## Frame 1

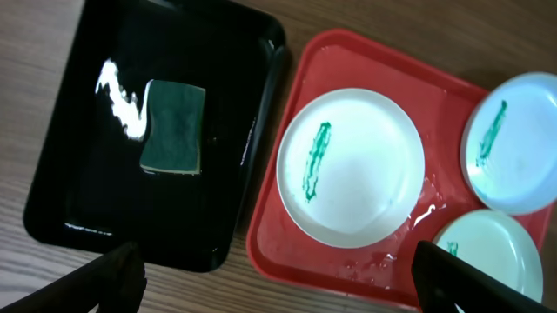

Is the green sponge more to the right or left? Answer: left
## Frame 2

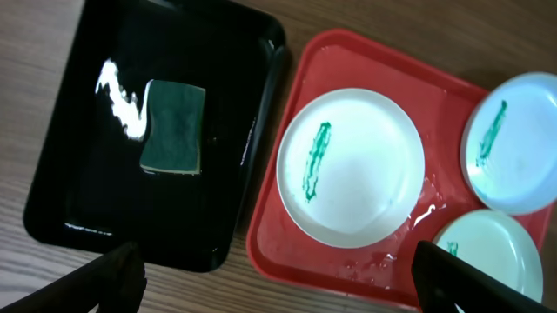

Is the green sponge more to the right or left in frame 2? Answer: left
